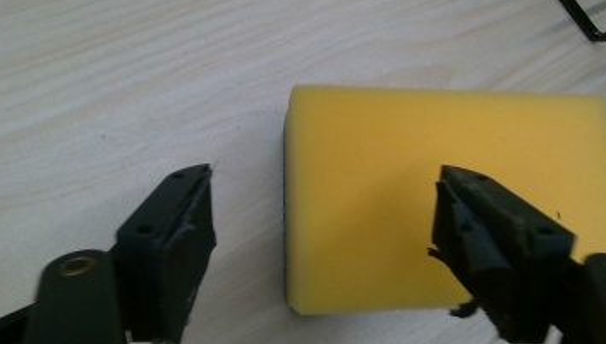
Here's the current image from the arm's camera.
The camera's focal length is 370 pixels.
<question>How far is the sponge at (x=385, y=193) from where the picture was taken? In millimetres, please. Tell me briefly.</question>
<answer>Estimated at 114 mm.</answer>
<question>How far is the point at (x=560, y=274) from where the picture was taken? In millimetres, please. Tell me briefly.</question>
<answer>Estimated at 67 mm.</answer>
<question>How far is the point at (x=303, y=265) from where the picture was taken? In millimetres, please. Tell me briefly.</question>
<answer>Estimated at 107 mm.</answer>
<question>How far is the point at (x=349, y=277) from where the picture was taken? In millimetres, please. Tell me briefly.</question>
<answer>Estimated at 107 mm.</answer>
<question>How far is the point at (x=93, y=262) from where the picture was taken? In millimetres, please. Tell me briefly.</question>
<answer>Estimated at 66 mm.</answer>
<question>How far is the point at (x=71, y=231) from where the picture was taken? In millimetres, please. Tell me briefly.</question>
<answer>Estimated at 129 mm.</answer>
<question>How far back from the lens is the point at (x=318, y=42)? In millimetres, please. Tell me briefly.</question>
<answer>Somewhere near 162 mm.</answer>
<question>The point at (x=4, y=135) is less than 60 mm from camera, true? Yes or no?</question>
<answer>no</answer>
